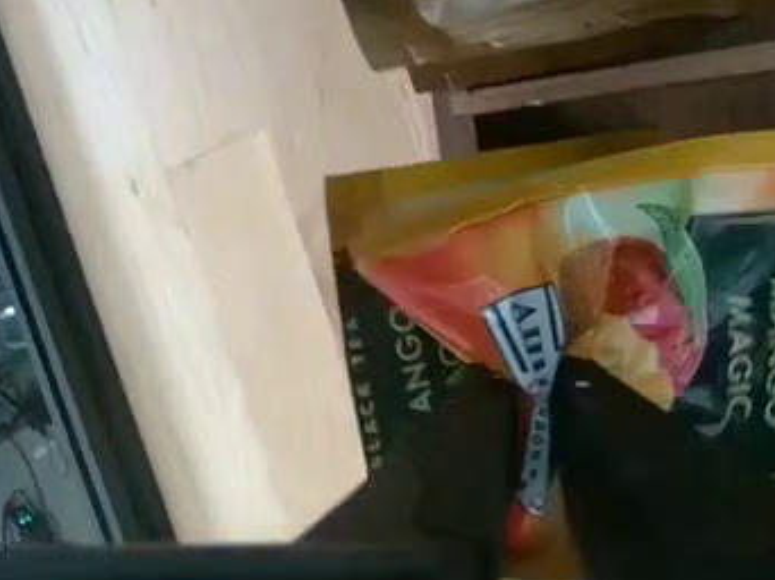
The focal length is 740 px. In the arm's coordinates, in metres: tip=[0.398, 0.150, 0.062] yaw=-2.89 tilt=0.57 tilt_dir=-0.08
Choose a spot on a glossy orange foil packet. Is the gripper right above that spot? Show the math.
Glossy orange foil packet: pixel (633, 345)
Where the gripper would land: (654, 289)
Error right in the image ~ 0.016 m (measured parallel to the ground, though from here the point appears left of the landing spot)
Error up in the image ~ 0.007 m (measured parallel to the ground, though from here the point appears below the landing spot)
Image right, in the arm's axes = (cos(yaw), sin(yaw)) = (cos(-2.89), sin(-2.89)) = (-0.969, -0.249)
Image up, in the arm's axes = (-sin(yaw), cos(yaw)) = (0.249, -0.969)
Move = error right * image right + error up * image up = 0.016 * (-0.969, -0.249) + 0.007 * (0.249, -0.969) = (-0.014, -0.011) m
Goal = tip + move = (0.398, 0.150) + (-0.014, -0.011) = (0.384, 0.139) m
Length of the move = sqrt((-0.014)**2 + (-0.011)**2) = 0.018 m
Lined up (within 0.02 m)? 0.018 < 0.02, so yes
